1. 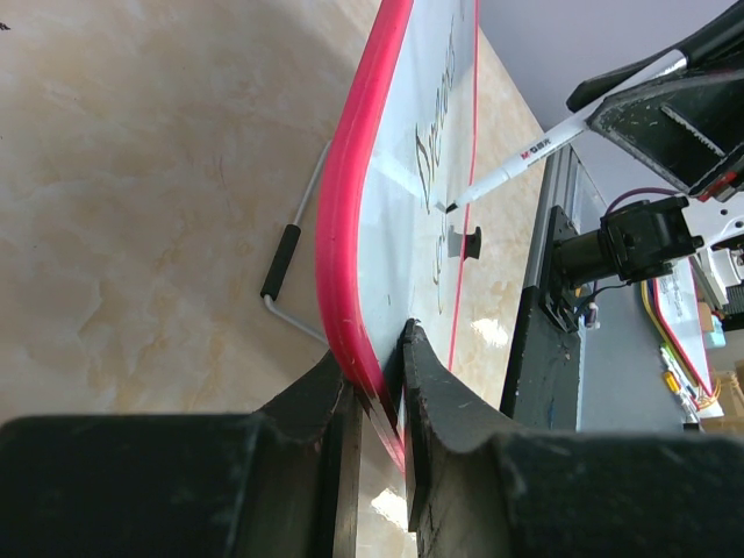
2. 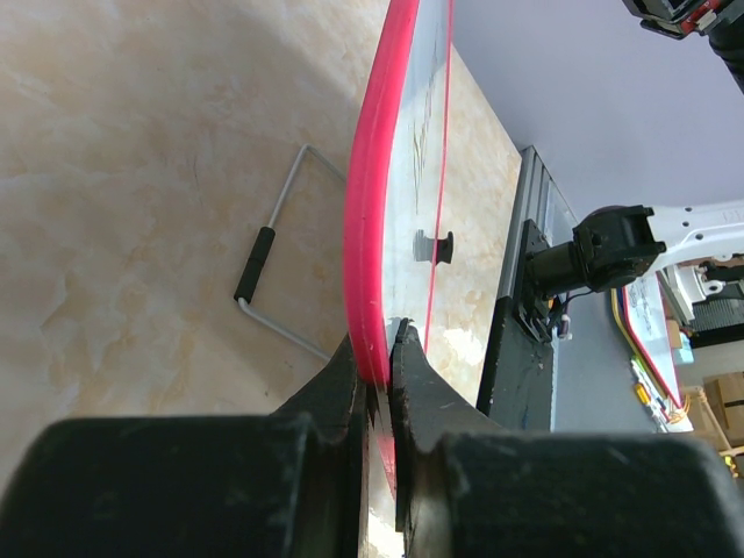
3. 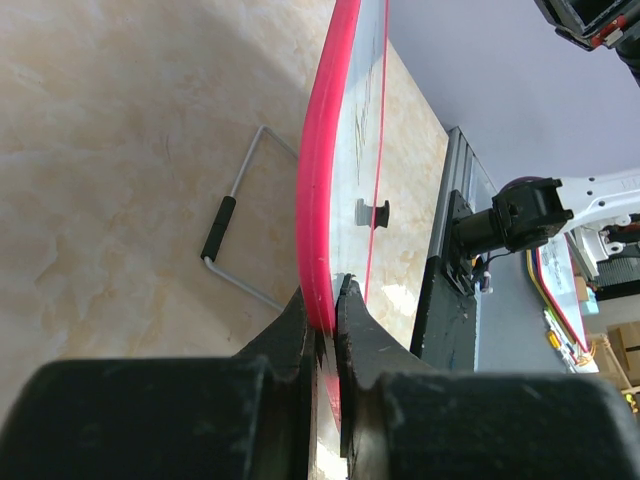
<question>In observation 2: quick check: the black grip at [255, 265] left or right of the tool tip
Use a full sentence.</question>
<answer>The side of the gripper that the black grip at [255, 265] is on is the left.</answer>
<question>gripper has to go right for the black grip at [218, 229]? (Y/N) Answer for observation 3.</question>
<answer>N</answer>
